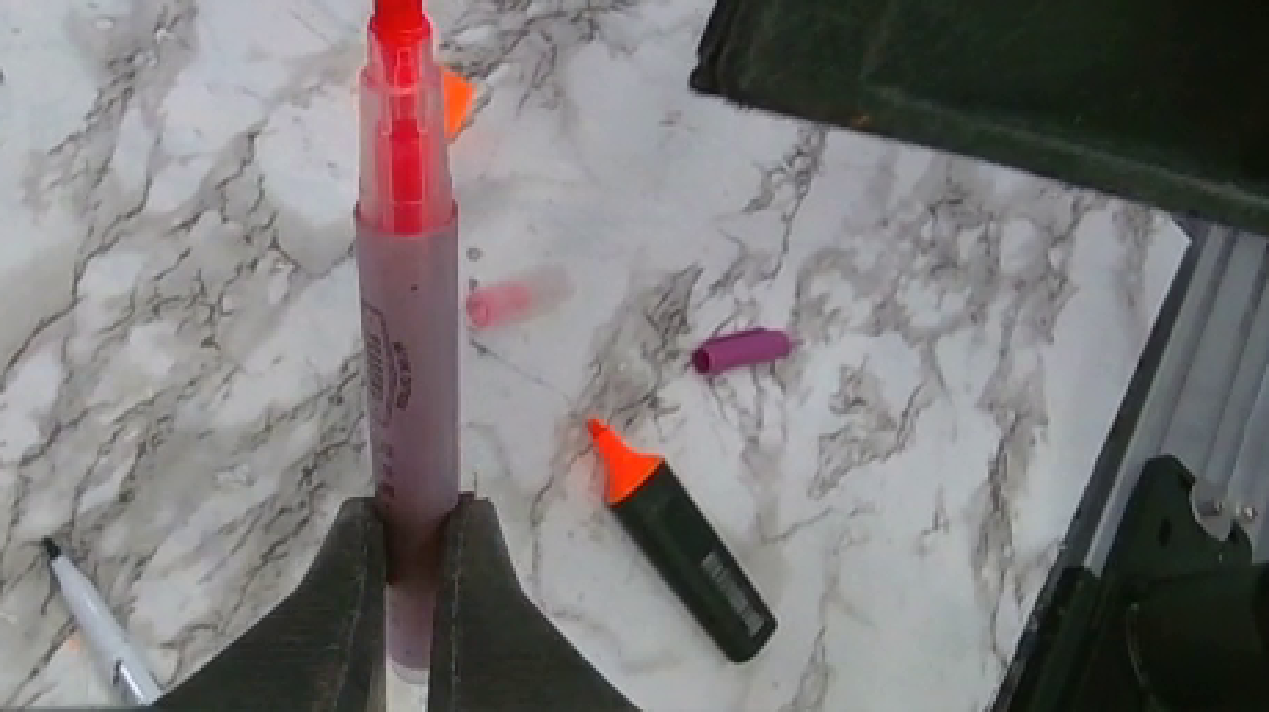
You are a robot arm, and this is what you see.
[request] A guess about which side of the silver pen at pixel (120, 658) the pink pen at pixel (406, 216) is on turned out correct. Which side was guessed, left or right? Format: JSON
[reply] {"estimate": "right"}
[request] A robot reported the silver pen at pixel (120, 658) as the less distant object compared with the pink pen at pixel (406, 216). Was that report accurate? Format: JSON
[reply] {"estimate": "no"}
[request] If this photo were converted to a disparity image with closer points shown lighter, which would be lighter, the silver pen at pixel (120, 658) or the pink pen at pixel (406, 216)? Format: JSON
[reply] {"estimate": "the pink pen"}
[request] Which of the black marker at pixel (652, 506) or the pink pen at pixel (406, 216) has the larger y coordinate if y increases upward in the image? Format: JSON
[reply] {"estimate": "the pink pen"}
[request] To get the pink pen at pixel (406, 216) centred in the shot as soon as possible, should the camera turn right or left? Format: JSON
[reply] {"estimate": "left"}
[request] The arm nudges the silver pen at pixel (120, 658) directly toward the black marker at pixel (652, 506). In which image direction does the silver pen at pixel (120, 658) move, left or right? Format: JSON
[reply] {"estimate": "right"}
